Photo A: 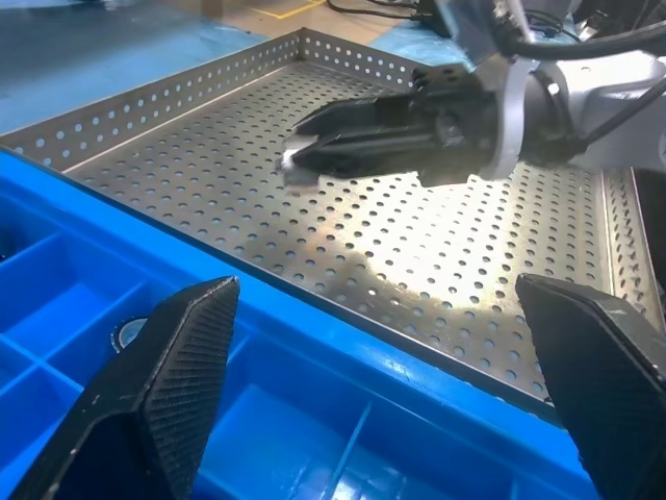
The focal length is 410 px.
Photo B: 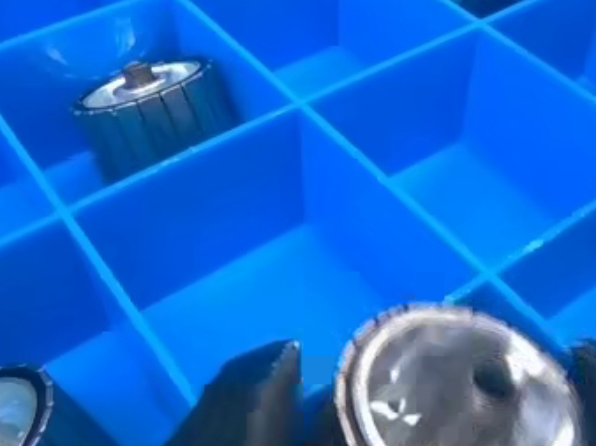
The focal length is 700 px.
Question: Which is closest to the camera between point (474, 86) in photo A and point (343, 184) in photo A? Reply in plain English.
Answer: Point (474, 86) in photo A is closer.

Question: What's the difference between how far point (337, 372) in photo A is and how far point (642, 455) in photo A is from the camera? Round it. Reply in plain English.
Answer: Looks like 10 cm.

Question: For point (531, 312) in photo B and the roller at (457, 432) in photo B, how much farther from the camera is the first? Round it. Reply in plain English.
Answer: 3 cm farther.

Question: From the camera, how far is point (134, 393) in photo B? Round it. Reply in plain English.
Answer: Roughly 14 cm.

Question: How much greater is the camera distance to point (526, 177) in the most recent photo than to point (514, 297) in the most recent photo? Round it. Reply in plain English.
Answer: It's 6 cm farther away.

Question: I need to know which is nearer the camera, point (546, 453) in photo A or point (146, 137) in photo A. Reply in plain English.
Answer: That would be point (546, 453) in photo A.

